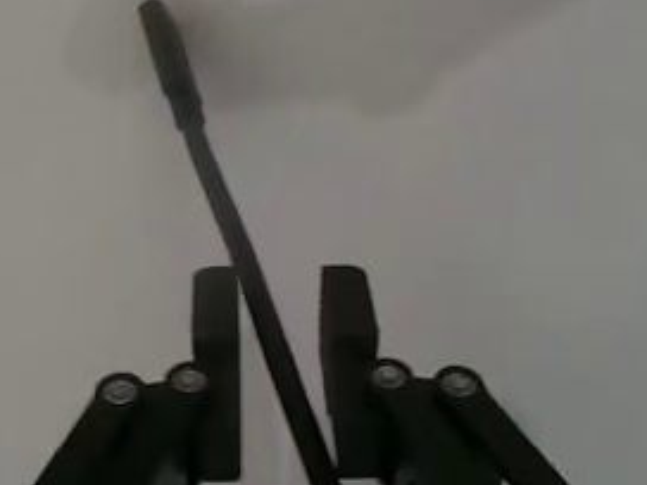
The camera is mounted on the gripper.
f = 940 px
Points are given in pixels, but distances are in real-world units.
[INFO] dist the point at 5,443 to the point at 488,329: 130 mm
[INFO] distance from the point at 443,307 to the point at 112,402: 64 mm
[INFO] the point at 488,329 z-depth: 173 mm
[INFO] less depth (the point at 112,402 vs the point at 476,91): The point at 112,402
